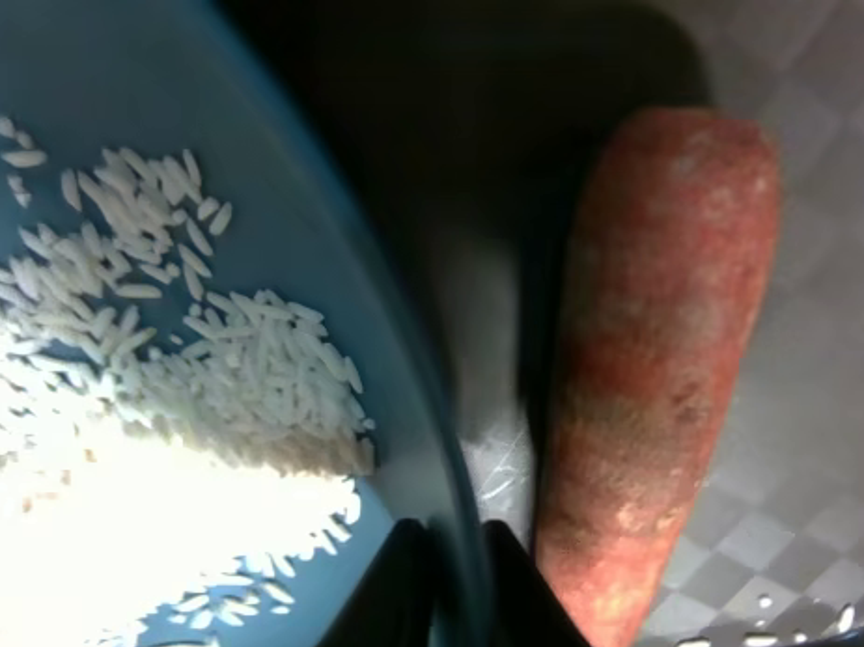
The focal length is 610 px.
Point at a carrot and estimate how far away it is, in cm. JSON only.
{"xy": [678, 213], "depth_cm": 7.0}
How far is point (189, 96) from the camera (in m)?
0.083
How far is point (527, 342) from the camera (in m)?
0.102
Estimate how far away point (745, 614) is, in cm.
12.7
